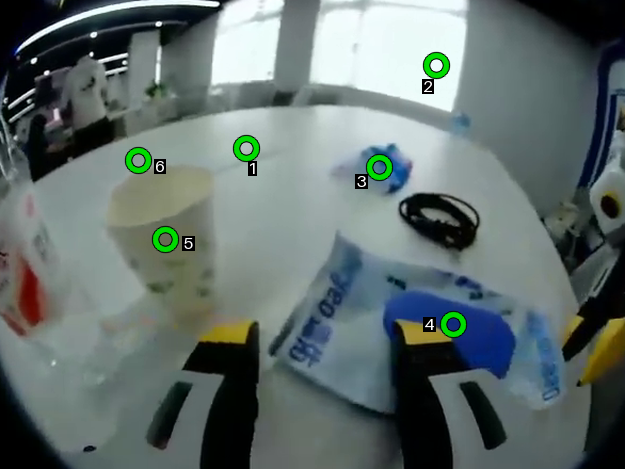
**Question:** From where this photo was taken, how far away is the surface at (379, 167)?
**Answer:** 296 millimetres.

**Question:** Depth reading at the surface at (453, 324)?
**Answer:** 122 millimetres.

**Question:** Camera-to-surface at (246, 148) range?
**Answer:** 406 millimetres.

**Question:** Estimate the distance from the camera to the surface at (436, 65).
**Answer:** 1487 millimetres.

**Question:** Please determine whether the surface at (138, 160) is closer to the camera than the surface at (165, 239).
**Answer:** No.

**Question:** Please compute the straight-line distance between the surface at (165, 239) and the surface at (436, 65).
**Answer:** 2498 millimetres.

